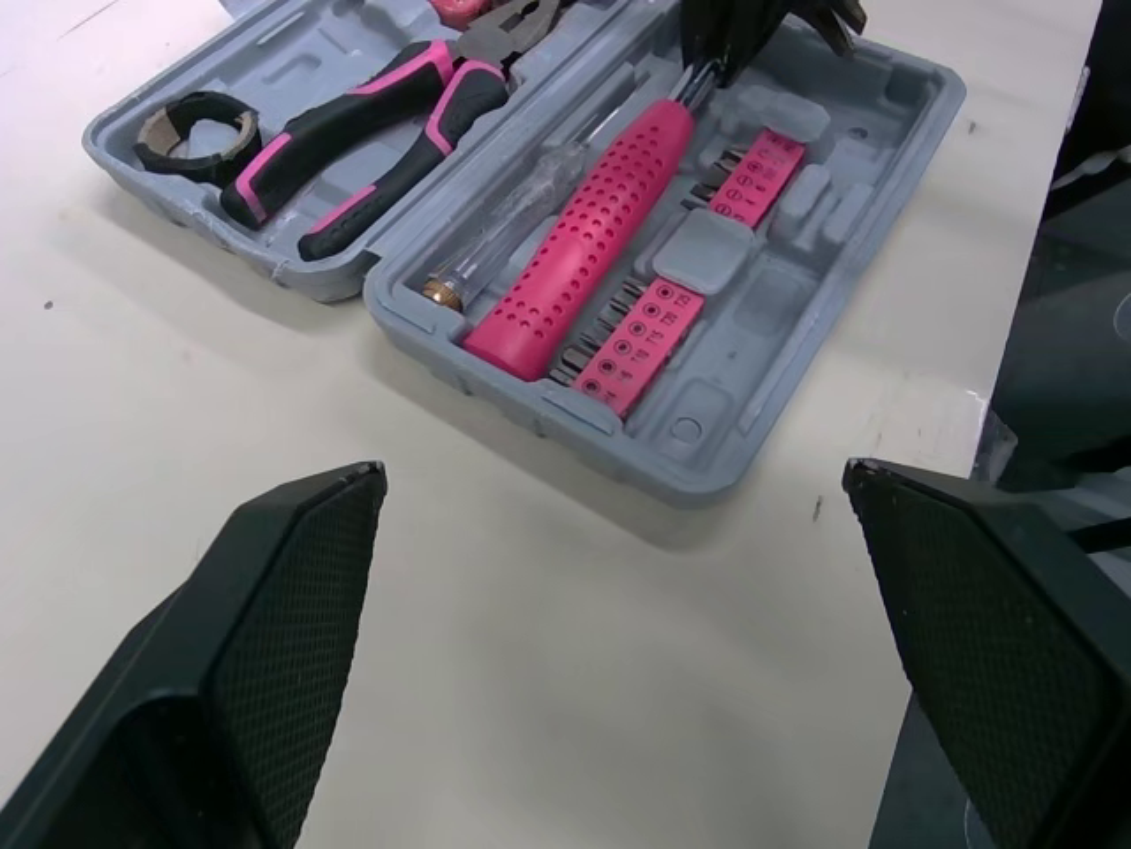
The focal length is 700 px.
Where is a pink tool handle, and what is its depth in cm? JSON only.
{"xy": [520, 336], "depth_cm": 18.4}
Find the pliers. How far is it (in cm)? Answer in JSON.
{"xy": [456, 78], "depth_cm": 24.4}
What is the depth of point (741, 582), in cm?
16.8
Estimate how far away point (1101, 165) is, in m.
0.807
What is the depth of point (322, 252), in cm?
20.8
